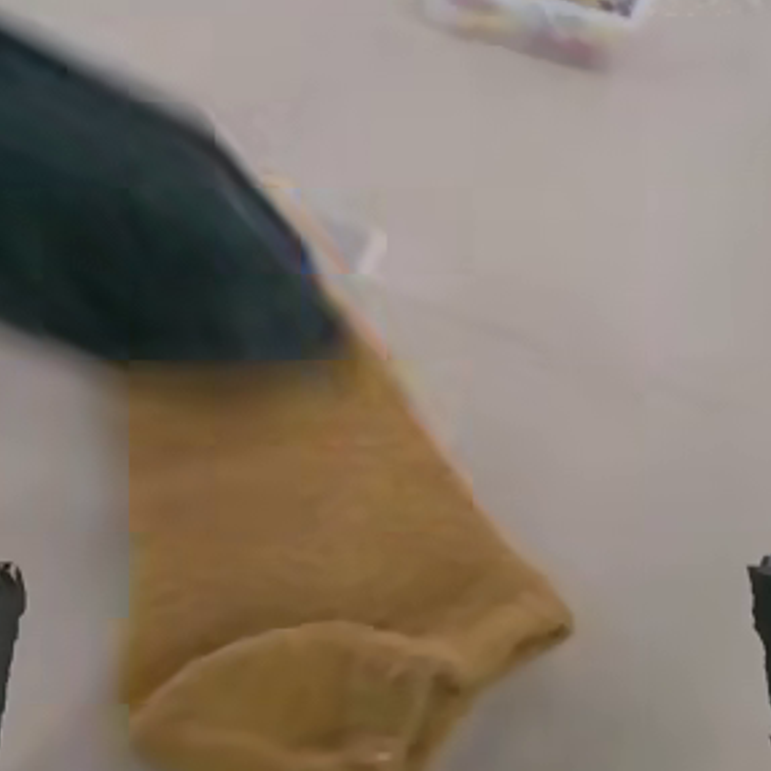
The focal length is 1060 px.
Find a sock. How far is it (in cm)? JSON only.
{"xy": [358, 678], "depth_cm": 18.7}
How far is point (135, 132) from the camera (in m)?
0.127
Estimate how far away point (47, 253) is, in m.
0.125
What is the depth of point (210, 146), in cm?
13.4
